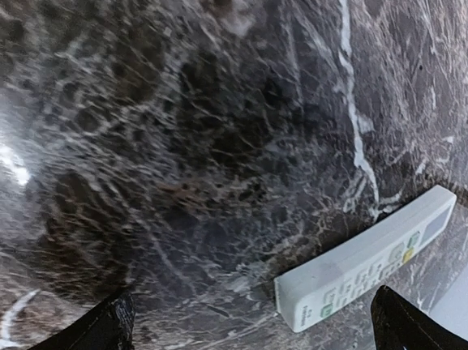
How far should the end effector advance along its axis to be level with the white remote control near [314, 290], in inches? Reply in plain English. Only counting the approach direction, the white remote control near [314, 290] is forward of the fingertip plane by 0.8in.
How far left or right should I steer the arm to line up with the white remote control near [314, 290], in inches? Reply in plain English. The TCP must translate sideways to align with the white remote control near [314, 290], by 1.1in right.
